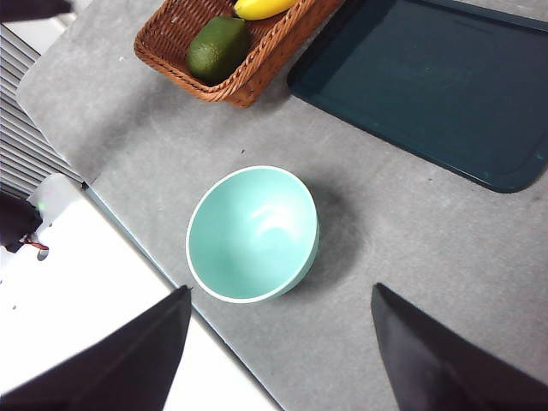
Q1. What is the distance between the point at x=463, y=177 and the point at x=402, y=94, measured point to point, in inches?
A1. approx. 4.1 in

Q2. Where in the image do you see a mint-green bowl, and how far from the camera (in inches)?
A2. x=251, y=233, 14.8 in

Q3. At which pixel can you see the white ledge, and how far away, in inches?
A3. x=104, y=318, 16.1 in

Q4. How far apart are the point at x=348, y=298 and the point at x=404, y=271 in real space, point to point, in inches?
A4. approx. 2.0 in

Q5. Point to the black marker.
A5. no black marker in this image

